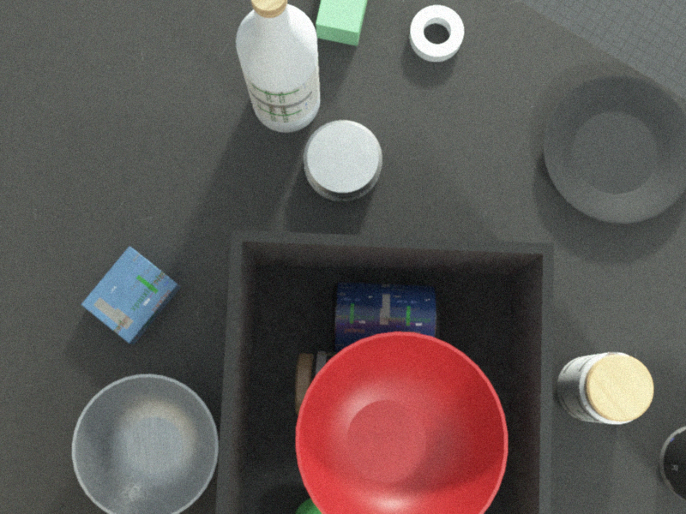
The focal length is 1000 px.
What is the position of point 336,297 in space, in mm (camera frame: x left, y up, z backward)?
(7, -42, -1022)

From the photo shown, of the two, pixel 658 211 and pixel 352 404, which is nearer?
pixel 352 404

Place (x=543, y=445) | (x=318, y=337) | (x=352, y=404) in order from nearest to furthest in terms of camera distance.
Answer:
(x=543, y=445) < (x=352, y=404) < (x=318, y=337)

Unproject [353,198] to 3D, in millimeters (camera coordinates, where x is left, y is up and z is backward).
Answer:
(-12, 64, -1094)

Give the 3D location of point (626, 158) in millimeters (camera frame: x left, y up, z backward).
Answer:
(-315, 110, -1114)

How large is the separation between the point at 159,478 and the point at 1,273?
0.28 meters

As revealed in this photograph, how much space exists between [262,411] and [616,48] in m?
1.11

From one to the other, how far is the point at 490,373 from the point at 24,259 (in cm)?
52.2

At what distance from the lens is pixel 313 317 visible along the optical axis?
1088 mm

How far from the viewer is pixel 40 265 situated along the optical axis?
43.19 inches

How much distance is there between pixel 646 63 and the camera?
72.37 inches

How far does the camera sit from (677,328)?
1.09 meters

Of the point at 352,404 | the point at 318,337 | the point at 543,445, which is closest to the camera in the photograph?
the point at 543,445

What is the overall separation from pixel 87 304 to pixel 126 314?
0.140 feet

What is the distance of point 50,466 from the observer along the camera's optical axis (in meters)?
1.07

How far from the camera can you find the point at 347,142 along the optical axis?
108.2 centimetres

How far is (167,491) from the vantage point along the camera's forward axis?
1051mm

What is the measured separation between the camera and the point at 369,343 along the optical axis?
931 millimetres

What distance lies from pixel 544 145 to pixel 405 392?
12.65 inches

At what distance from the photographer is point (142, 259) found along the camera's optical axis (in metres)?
1.07

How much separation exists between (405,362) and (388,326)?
59mm

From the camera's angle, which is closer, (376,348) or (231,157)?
(376,348)
